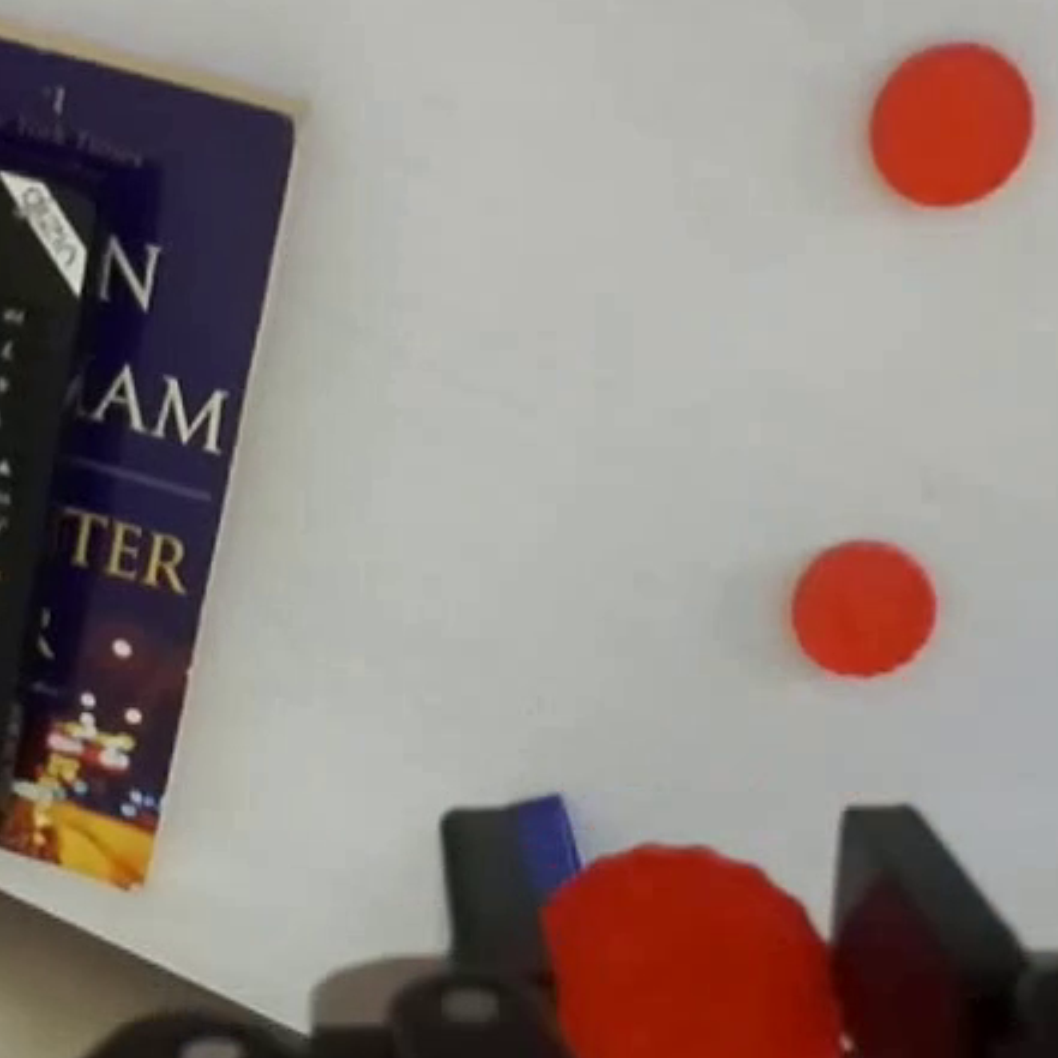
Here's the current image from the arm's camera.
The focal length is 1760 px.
The orange-red circle at [689, 956] lies at roughly 6.5 inches from the camera.
The physical width of the orange circle at [956, 104] comes out to 1.3 inches.
The orange circle at [956, 104] sits 14.0 inches from the camera.
